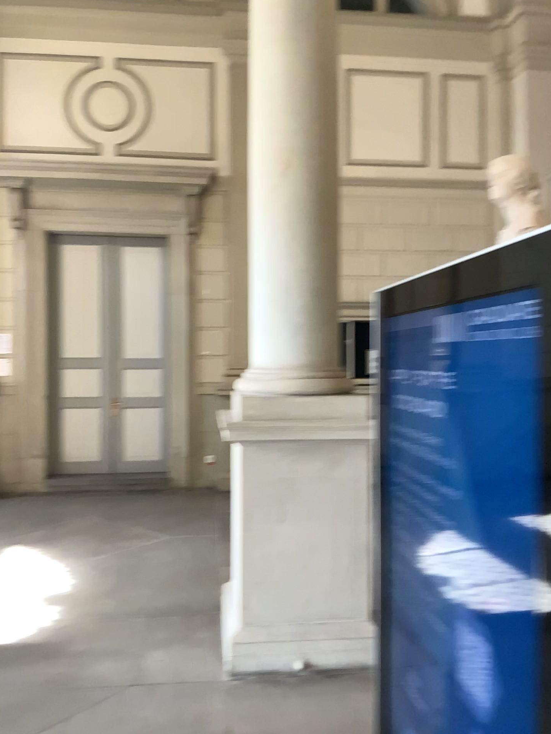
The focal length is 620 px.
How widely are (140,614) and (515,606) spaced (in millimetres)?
3616

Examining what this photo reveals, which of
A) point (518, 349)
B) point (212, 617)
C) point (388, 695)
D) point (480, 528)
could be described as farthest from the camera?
point (212, 617)

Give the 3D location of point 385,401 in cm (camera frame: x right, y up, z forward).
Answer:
(23, -7, 127)

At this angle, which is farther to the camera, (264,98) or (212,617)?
(212,617)

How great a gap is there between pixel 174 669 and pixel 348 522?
1204 mm

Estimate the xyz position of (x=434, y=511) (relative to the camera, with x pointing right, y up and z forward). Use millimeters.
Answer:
(268, -243, 1041)

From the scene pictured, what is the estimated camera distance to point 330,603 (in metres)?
3.33

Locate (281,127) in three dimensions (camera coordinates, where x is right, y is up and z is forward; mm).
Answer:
(33, 1329, 3399)

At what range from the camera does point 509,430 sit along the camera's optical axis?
2.60ft

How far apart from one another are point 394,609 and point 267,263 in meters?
2.44

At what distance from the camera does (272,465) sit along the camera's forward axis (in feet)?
10.8

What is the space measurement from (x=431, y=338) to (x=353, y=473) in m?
2.40

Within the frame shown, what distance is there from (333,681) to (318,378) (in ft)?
5.17

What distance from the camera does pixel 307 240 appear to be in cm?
343

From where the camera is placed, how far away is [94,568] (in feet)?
15.6

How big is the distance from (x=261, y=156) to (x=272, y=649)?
2.67 meters

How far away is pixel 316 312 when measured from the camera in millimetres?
3450

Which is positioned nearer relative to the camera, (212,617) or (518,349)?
(518,349)

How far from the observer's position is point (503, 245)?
775 millimetres

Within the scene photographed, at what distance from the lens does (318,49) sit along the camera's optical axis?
3.48 metres

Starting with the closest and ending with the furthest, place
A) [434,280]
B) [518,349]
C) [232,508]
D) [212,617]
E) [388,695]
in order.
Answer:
1. [518,349]
2. [434,280]
3. [388,695]
4. [232,508]
5. [212,617]

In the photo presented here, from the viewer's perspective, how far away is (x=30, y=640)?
11.8 ft
